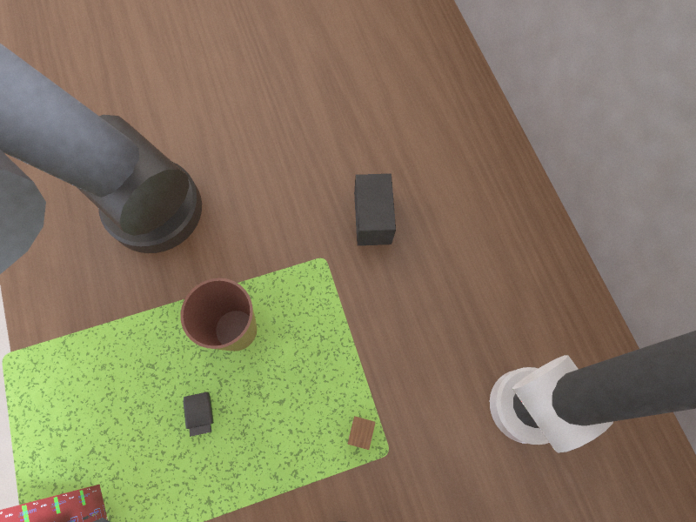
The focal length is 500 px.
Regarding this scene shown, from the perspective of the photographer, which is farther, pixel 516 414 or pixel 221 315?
pixel 221 315

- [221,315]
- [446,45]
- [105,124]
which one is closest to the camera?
[105,124]

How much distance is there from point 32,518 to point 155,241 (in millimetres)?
315

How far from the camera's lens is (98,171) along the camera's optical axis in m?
0.487

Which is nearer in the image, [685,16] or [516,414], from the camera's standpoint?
[685,16]

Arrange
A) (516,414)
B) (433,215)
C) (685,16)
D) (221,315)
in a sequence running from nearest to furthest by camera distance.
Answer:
(685,16) < (516,414) < (221,315) < (433,215)

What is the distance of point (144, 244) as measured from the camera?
2.052 feet

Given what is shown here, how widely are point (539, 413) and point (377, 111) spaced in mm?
462

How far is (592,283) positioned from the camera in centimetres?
65.6

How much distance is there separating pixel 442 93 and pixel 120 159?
462mm

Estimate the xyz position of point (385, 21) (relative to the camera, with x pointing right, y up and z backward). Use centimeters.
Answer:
(5.9, 37.4, -78.1)

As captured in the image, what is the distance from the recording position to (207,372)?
2.000ft

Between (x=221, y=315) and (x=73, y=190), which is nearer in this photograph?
(x=221, y=315)

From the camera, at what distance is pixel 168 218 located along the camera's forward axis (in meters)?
0.613

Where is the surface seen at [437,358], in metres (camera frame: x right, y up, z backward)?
(0.111, -0.121, -0.622)

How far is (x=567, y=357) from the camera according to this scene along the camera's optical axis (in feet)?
1.641

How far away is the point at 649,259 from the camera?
1.844 feet

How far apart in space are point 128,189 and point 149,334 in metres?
0.194

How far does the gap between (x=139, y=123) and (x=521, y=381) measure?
610mm

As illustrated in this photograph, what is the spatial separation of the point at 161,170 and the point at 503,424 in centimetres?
47.4

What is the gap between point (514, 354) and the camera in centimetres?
62.5

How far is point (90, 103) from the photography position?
725 millimetres

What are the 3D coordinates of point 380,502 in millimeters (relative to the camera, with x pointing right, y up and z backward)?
(37, -275, -571)
